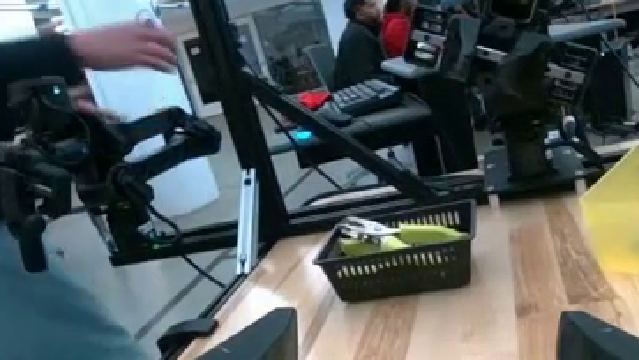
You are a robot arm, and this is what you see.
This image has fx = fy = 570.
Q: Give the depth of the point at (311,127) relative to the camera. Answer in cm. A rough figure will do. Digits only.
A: 78
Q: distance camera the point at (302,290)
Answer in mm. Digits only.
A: 632
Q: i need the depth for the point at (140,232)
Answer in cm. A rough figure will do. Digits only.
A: 92
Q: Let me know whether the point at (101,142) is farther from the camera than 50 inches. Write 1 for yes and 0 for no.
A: 0
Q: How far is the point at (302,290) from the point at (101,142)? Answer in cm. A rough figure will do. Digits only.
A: 37
